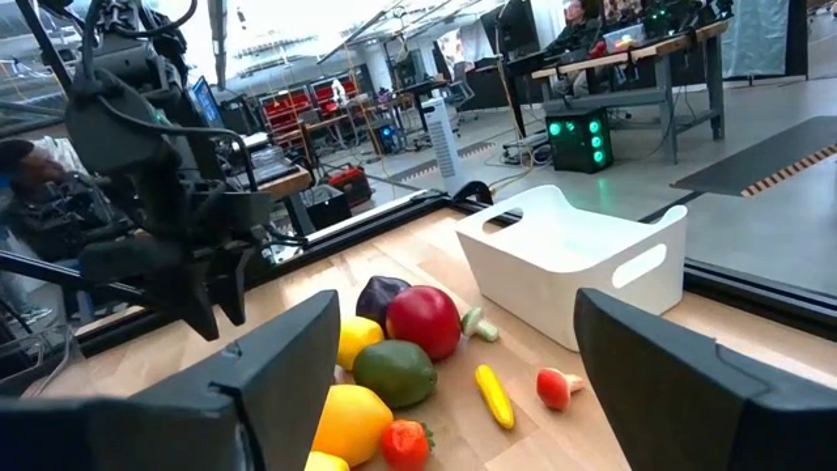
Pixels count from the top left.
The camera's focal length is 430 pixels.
The left-right offset of the red apple with respect to the end effector is 0.2 inches left.
Moving straight along its axis, the tool tip reaches the level of the red apple after 9.0 inches.
In the tool frame, the up-or-down offset from the tool line to the red apple is 5.7 inches down.
